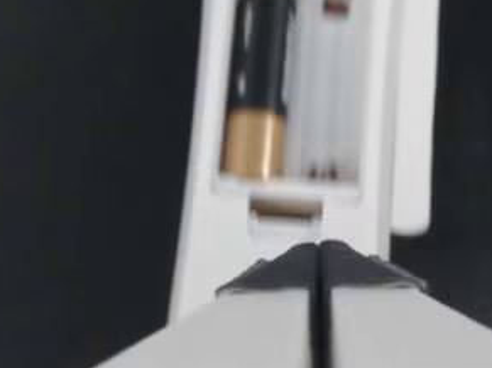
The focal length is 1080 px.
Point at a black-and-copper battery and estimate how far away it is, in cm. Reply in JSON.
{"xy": [254, 146], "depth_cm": 23.1}
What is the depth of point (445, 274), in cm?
24.8
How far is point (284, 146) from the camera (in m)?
0.24
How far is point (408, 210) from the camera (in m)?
0.25
